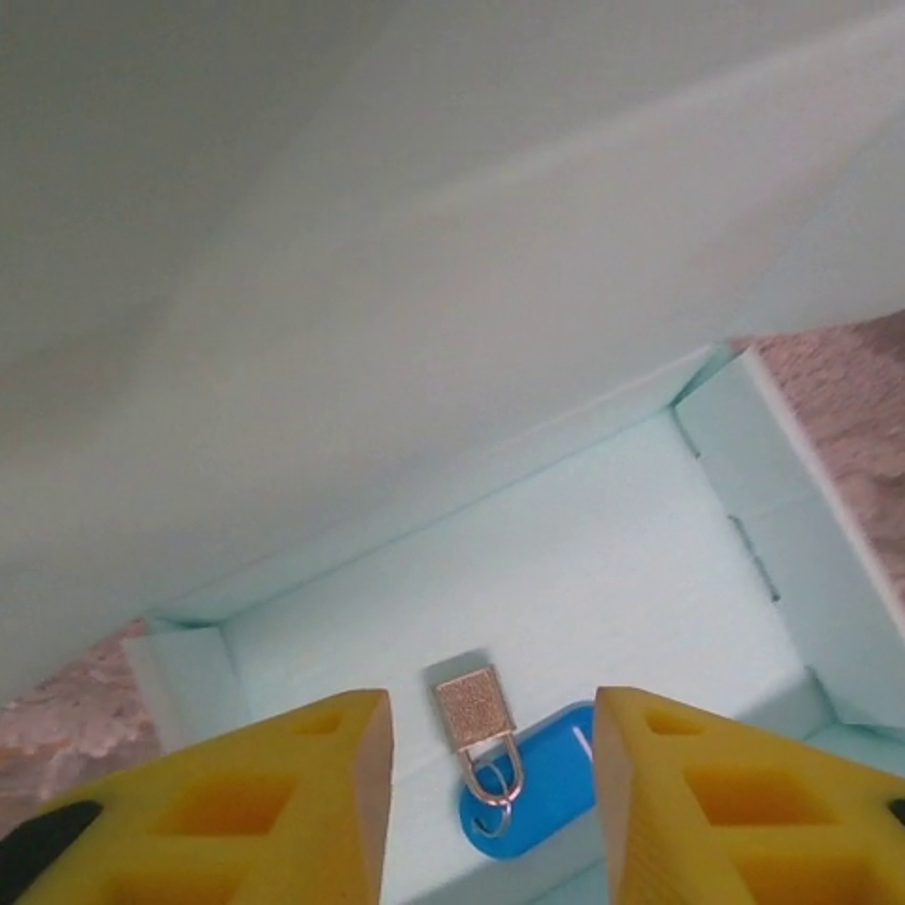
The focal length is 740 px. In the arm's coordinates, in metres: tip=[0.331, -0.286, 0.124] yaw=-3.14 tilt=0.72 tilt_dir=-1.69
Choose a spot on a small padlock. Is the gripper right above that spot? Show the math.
Small padlock: pixel (476, 707)
Spot straight below the gripper: (448, 691)
Error right in the picture ≈ 0.008 m
Error up in the picture ≈ -0.004 m
Picture right, in the arm's axes = (cos(yaw), sin(yaw)) = (cos(-3.14), sin(-3.14)) = (-1.000, -0.002)
Picture up, in the arm's axes = (-sin(yaw), cos(yaw)) = (0.002, -1.000)
Move = error right × picture right + error up × picture up = 0.008 × (-1.000, -0.002) + (-0.004) × (0.002, -1.000) = (-0.008, 0.004) m
Goal = tip + move = (0.331, -0.286) + (-0.008, 0.004) = (0.323, -0.282) m
Distance to move = √((-0.008)² + 0.004²) = 0.009 m
Lined up (within 0.02 m)? 0.009 < 0.02, so yes
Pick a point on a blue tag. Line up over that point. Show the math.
Blue tag: pixel (545, 794)
Spot straight below the gripper: (448, 691)
Error right in the picture ≈ 0.025 m
Error up in the picture ≈ -0.025 m
Picture right, in the arm's axes = (cos(yaw), sin(yaw)) = (cos(-3.14), sin(-3.14)) = (-1.000, -0.002)
Picture up, in the arm's axes = (-sin(yaw), cos(yaw)) = (0.002, -1.000)
Move = error right × picture right + error up × picture up = 0.025 × (-1.000, -0.002) + (-0.025) × (0.002, -1.000) = (-0.025, 0.025) m
Goal = tip + move = (0.331, -0.286) + (-0.025, 0.025) = (0.306, -0.261) m
Distance to move = √((-0.025)² + 0.025²) = 0.035 m
Lined up already (within 0.02 m)? 0.035 ≥ 0.02, so no
